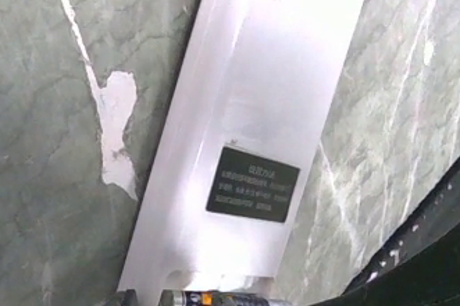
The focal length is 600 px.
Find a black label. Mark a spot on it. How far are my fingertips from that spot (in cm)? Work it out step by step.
Where the fingertips would meet: pixel (173, 305), depth ≈ 14.9 cm
Black label: pixel (255, 181), depth ≈ 16.3 cm
Forward = object depth − fingertip depth = 16.3 − 14.9 = 1.4 cm
Right of the fingertips ≈ 2.1 cm
Down from the fingertips ≈ -3.2 cm
Distance = √(forward² + right² + down²) = √(1.4² + 2.1² + (-3.2)²) = 4.1 cm
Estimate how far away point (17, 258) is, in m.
0.138
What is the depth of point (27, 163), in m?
0.133
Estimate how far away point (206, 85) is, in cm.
14.0
